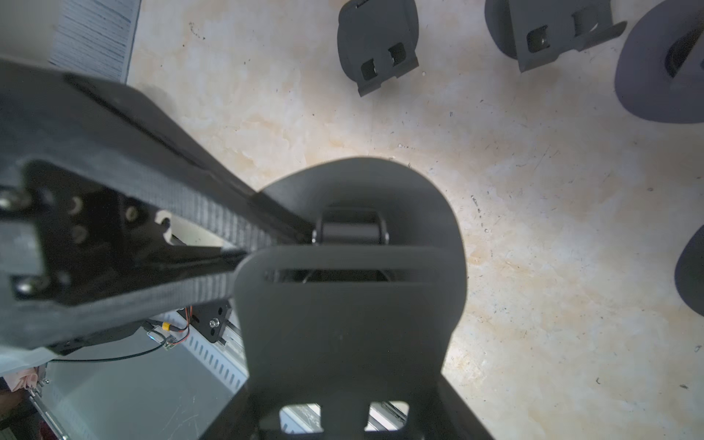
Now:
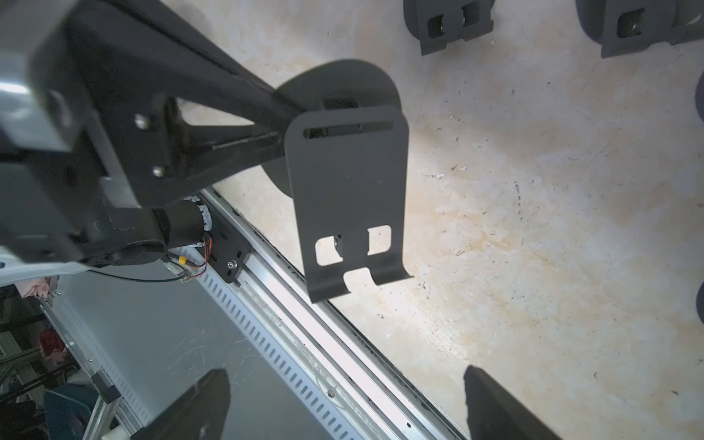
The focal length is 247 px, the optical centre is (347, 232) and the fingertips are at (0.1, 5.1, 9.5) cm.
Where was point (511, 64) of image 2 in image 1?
[444, 90]
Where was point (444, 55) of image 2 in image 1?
[382, 92]
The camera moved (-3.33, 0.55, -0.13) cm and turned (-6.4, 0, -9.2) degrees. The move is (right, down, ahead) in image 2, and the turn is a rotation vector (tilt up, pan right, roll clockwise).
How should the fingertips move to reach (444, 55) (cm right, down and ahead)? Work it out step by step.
Same point in image 1: (382, 92)
Lens distortion: small
Corrected for the turn = (382, 92) rotated by (6.4, 0, 9.2) degrees = (410, 61)
Shift in x = 410 - 444 = -34 px
Pixels from centre = 410 - 347 = 63 px
Depth = (focal length · move right - pixels from centre · move ahead) / shift = (247 · (-3.33) - 63 · (-0.13)) / (-34) = (-822.51 - (-8.19)) / (-34) = -814.32 / (-34) = 24.0 cm
Right of the camera ≈ 9.5 cm
Down from the camera ≈ -16.1 cm
Offset = (right, down, depth) - fingertips = (9.5, -16.1, 24.0) - (0.1, 5.1, 9.5) = (9.4, -21.2, 14.5) cm
Between the fingers? no
